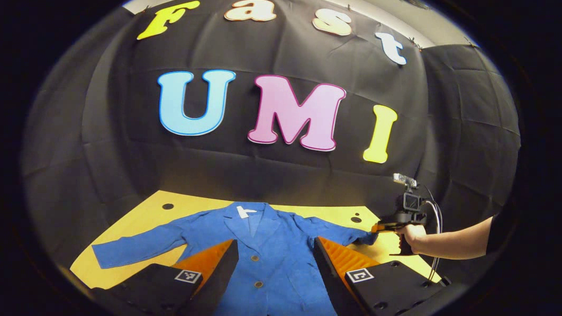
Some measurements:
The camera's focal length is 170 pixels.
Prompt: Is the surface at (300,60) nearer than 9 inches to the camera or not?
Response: no

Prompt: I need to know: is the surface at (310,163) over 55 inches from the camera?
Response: no

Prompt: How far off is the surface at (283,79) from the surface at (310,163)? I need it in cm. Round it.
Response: roughly 38 centimeters

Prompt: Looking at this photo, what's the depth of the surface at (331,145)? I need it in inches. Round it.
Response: roughly 25 inches

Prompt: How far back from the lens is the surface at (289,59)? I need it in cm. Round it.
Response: roughly 51 centimeters

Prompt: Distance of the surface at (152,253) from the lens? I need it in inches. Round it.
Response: roughly 11 inches

